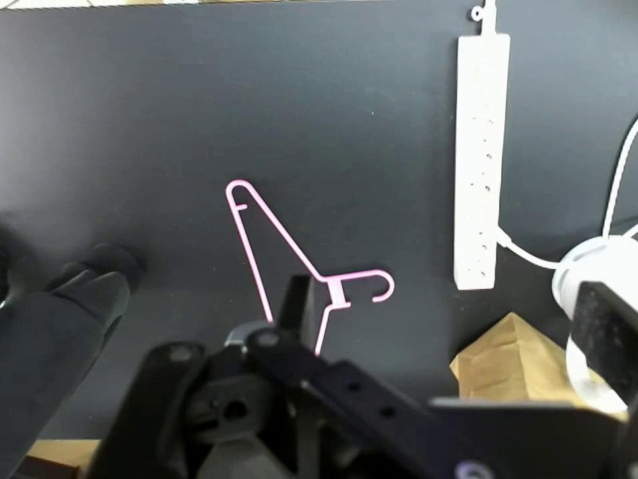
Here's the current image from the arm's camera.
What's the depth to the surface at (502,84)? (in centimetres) Its depth is about 53.8 centimetres.
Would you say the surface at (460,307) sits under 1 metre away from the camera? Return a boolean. true
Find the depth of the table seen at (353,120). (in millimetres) The table seen at (353,120) sits about 612 millimetres away.
